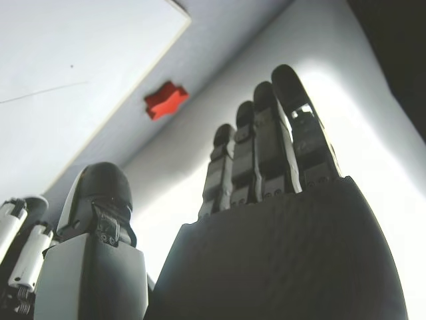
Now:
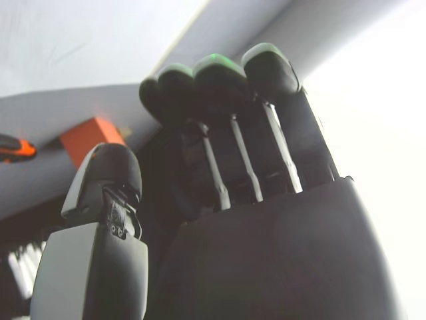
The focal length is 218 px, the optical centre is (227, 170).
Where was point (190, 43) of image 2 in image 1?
[86, 159]
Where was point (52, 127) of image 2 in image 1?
out of view
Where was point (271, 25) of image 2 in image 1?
[165, 130]
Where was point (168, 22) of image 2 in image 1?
[58, 157]
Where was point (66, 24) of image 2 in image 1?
out of view
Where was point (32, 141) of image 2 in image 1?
out of view
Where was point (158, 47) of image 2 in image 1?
[52, 170]
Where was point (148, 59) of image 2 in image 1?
[44, 180]
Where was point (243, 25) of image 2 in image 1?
[137, 136]
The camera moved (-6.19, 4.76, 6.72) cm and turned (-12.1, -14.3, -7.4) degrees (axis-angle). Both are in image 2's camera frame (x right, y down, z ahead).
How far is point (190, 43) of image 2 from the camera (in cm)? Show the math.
In image 1: (86, 159)
Lens distortion: small
Without the rotation = (86, 159) rotated by (12.1, 14.3, 7.4) degrees = (155, 102)
Shift in y = 102 - 43 = 59 px
Pixels from centre = 102 - 170 = -68 px
Depth = (focal length * move down - pixels from centre * move ahead) / shift = (218 * 4.76 - (-68) * 6.72) / 59 = (1037.68 - (-456.96)) / 59 = 1494.64 / 59 = 25.3 cm
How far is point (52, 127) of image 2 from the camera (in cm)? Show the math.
In image 1: out of view, so can't triangulate
Depth by eye ~ 27.4 cm
